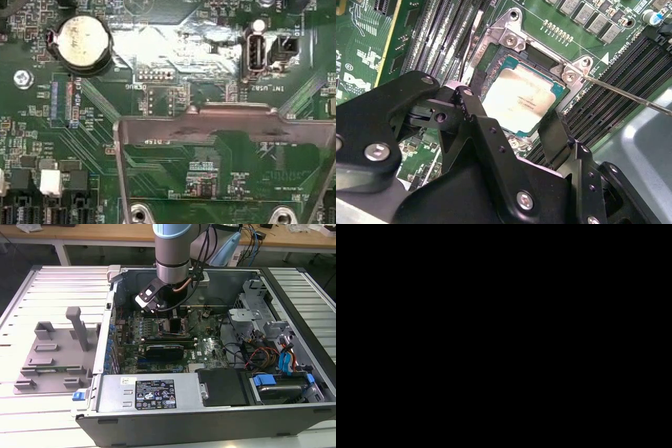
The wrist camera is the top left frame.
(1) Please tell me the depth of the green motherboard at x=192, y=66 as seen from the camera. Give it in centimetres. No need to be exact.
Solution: It's roughly 16 cm from the lens.
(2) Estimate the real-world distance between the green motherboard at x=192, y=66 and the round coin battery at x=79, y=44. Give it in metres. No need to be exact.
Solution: Around 0.04 m, point to point.
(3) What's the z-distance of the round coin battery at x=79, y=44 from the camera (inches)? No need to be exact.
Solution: Close to 6 in.
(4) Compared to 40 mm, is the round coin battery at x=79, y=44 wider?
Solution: nope
